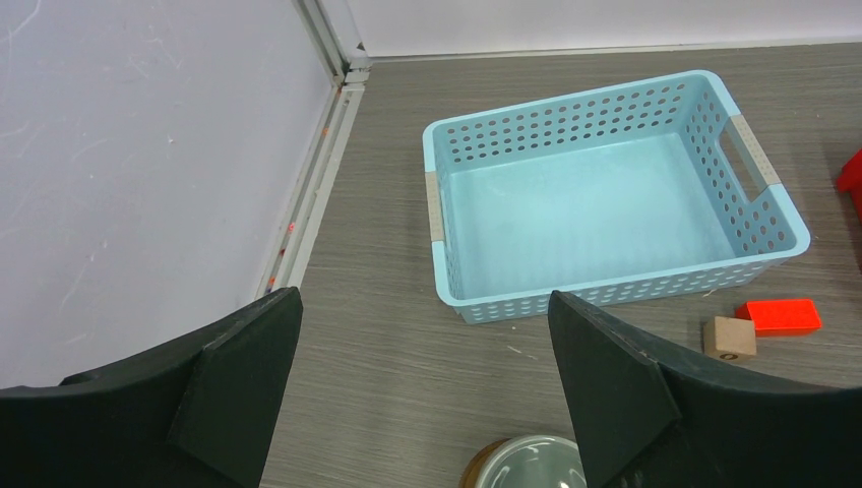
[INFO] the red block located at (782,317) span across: 3.0 cm.
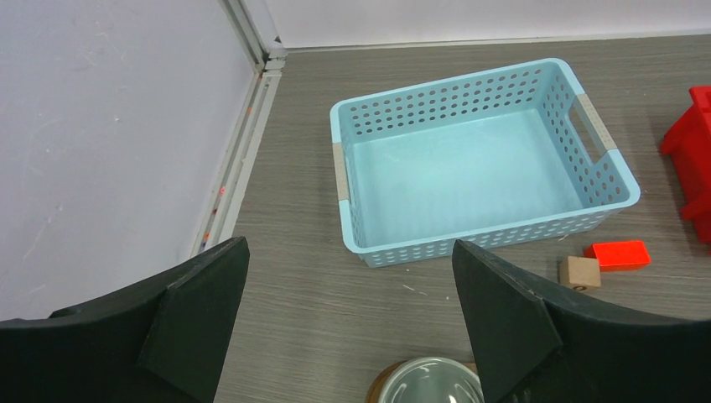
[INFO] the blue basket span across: 29.6 cm.
